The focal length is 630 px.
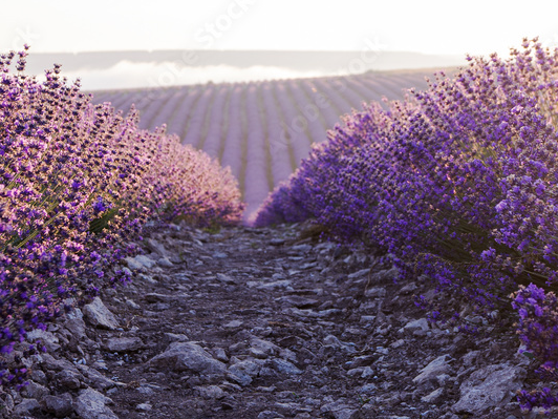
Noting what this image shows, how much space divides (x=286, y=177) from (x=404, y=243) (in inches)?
702

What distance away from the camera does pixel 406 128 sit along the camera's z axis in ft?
18.5

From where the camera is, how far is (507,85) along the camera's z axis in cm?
465

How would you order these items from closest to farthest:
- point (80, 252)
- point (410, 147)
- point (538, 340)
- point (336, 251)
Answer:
point (538, 340) → point (80, 252) → point (410, 147) → point (336, 251)

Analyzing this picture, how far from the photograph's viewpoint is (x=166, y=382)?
3.69 metres

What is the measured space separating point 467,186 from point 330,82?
35383 mm

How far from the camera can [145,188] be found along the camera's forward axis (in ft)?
21.4

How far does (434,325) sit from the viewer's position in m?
4.41

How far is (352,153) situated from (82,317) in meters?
4.96

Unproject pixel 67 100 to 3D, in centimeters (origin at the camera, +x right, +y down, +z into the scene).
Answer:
(-166, -86, 492)

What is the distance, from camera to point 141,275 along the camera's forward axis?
20.0ft

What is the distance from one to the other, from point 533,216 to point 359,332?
6.86ft

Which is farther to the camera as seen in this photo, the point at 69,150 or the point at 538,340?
the point at 69,150

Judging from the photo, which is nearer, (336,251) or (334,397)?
(334,397)

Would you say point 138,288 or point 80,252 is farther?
point 138,288

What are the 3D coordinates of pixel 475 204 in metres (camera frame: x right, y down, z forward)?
(1.23, -0.03, 4.02)

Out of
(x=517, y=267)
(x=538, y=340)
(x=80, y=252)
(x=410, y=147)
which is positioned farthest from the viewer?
(x=410, y=147)

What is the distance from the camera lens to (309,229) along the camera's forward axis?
10439 mm

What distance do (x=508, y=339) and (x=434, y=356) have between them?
1.73 ft

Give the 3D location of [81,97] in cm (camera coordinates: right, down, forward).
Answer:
(-178, -101, 566)

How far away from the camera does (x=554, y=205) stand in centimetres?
295

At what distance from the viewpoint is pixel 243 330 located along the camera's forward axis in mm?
4728

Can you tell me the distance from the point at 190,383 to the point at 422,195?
2.16 m
